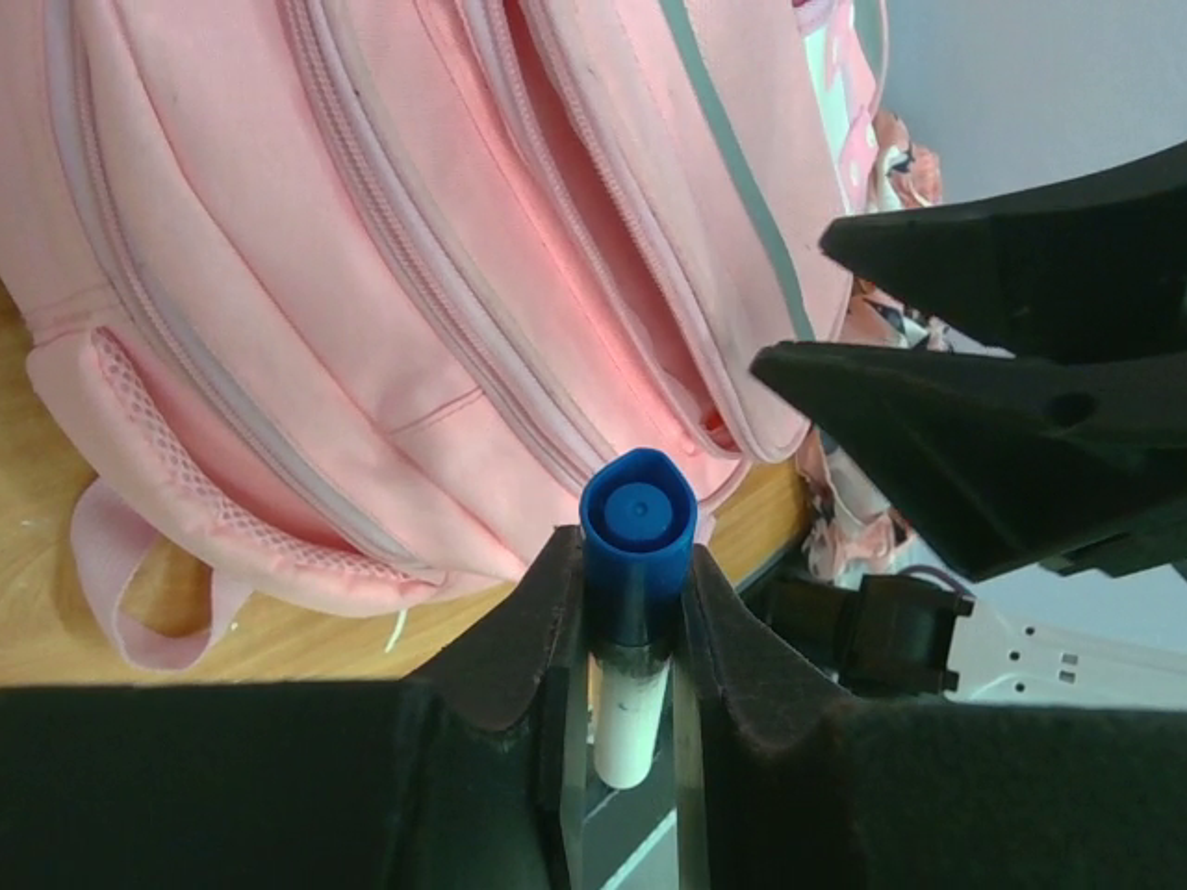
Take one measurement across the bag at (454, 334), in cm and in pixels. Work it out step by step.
True size ≈ 25.9 cm
Edge pixels: (32, 334), (833, 334)
Size in pixels = 833 - 32 = 801 px
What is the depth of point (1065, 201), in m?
0.19
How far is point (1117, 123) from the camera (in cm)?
63.9
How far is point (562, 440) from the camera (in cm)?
23.3
